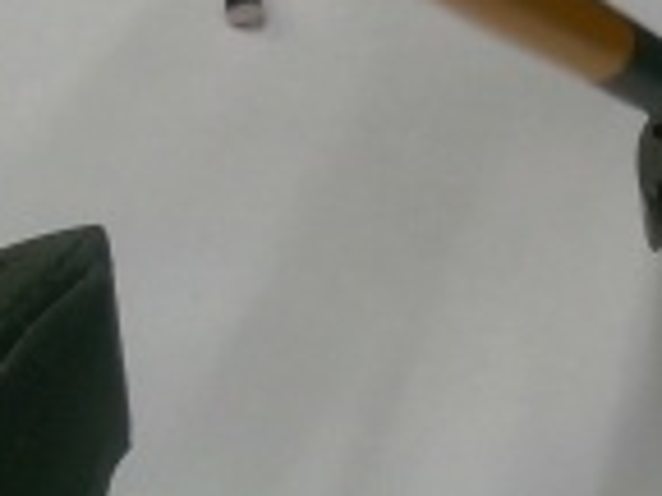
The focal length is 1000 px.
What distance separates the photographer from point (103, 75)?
27.7 centimetres

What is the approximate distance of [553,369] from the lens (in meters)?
0.235

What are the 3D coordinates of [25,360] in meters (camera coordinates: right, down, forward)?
(-0.022, 0.008, 0.079)

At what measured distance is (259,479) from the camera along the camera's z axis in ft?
0.690

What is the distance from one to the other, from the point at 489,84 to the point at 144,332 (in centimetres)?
12.9

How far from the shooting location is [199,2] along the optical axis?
0.987 feet

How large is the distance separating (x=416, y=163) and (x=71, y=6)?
10.9cm

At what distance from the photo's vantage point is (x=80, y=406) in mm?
89

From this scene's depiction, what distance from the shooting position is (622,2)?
0.329m

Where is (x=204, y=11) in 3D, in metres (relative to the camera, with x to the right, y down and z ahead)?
(-0.036, -0.070, 0.300)

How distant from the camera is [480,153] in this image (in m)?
0.277

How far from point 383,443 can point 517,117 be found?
0.377 feet

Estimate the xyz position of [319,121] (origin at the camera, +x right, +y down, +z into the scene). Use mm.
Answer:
(-2, -35, 277)

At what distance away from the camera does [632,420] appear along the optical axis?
0.750 feet

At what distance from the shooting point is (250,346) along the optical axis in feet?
0.753

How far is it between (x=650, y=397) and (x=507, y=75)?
0.113 m

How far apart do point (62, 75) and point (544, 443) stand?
15.8 cm

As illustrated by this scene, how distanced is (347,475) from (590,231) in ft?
0.323
